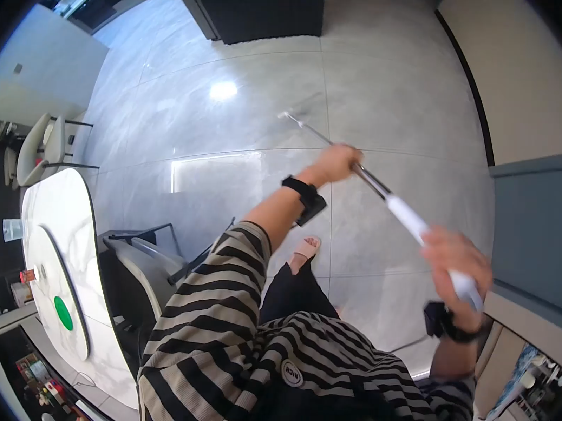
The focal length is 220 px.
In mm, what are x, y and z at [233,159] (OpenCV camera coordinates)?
(-278, -300, 1220)

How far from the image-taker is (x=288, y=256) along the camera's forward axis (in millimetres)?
1191

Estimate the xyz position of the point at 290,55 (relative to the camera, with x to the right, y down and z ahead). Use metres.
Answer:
(0.060, -1.041, 1.176)

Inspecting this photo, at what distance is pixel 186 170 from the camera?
125.9 centimetres

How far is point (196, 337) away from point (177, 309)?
0.055 meters

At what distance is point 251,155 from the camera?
1211mm

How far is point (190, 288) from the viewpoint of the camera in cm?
21.3

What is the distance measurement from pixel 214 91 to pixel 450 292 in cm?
152.3

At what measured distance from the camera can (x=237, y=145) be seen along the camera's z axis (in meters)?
1.213

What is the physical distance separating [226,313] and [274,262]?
1.072 metres

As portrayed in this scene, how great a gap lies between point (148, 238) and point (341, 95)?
1.538 m

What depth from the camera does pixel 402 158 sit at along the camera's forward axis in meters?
1.156

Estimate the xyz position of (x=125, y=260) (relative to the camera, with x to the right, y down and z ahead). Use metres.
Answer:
(-0.502, 0.151, 0.550)

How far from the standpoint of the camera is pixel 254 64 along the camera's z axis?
1.205m

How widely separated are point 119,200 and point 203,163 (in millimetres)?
787

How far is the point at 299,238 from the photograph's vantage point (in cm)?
119.6

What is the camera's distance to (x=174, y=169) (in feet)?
4.148

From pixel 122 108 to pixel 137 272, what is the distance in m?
1.536
